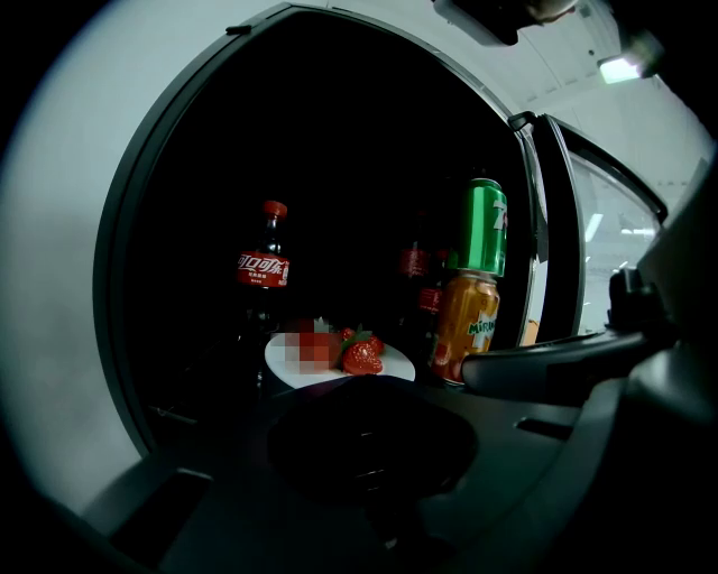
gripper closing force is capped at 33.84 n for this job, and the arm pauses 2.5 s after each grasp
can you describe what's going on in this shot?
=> a wide fisheye view looks into a very dark, open compartment that seems to be a fridge, with its door swung out to the right. inside there are drinks and a white plate of strawberries, part of which is pixelated. dark gripper parts fill the bottom of the view, and a bright ceiling light shows at the top right.
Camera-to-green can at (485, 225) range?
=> approx. 141 millimeters
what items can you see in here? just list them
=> cola bottles, a green can, an orange can, a white plate, strawberries
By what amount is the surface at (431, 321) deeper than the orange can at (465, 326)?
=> approx. 60 millimeters
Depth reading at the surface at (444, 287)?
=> approx. 177 millimeters
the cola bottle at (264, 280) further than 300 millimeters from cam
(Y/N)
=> N
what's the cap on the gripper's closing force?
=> the closing force is capped at 33.84 n.
